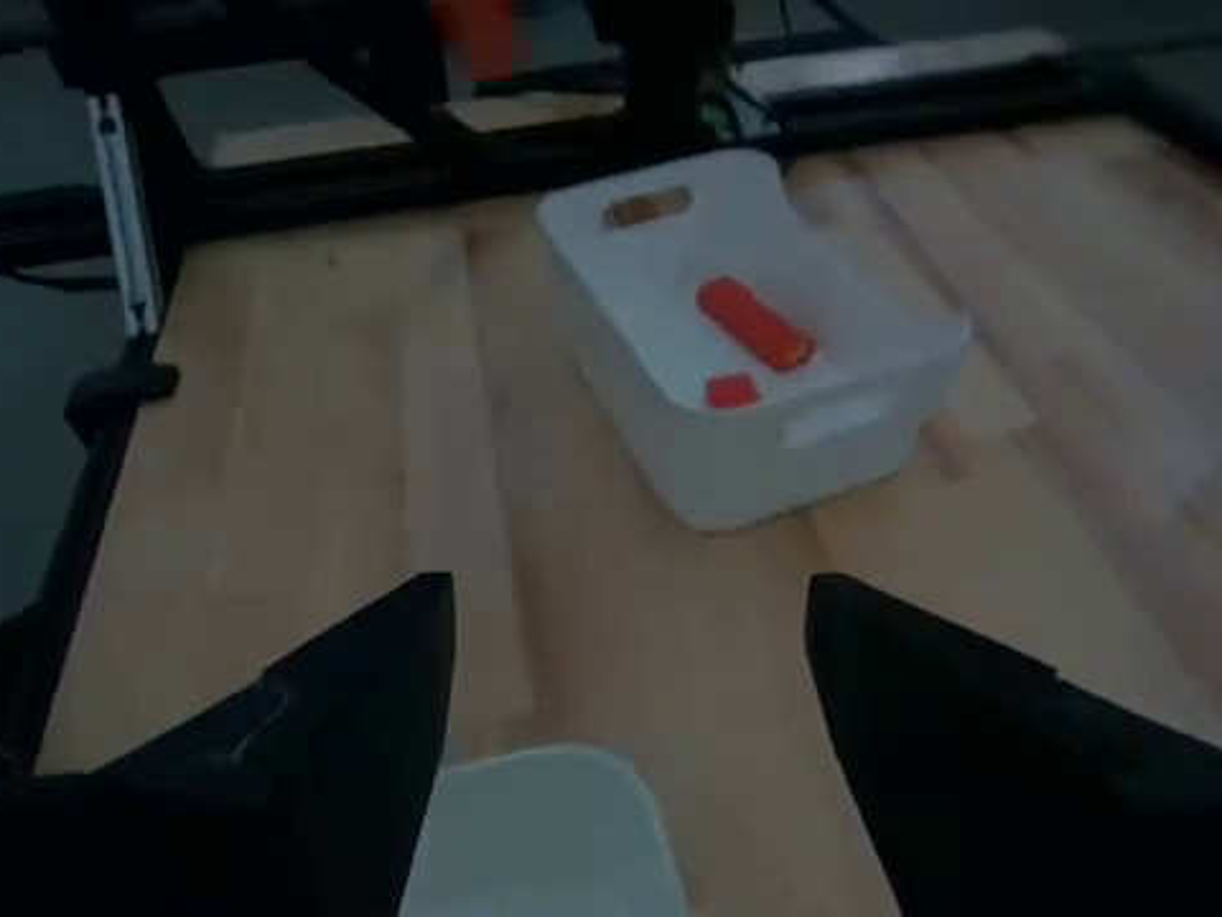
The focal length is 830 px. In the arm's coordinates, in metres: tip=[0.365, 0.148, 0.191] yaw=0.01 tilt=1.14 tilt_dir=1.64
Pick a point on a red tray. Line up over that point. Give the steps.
Red tray: pixel (759, 332)
Going straight down, the gripper lands: below the picture
Gap right in the picture ≈ 0.076 m
Gap up in the picture ≈ 0.307 m
Picture right, in the arm's axes = (cos(yaw), sin(yaw)) = (cos(0.01), sin(0.01)) = (1.000, 0.010)
Picture up, in the arm's axes = (-sin(yaw), cos(yaw)) = (-0.010, 1.000)
Move = gap right · picture right + gap up · picture up = 0.076 · (1.000, 0.010) + 0.307 · (-0.010, 1.000) = (0.073, 0.308) m
New position = tip + move = (0.365, 0.148) + (0.073, 0.308) = (0.438, 0.456) m
Length of the move = √(0.073² + 0.308²) = 0.317 m
Lined up before moving (within 0.02 m)? 0.317 ≥ 0.02, so no
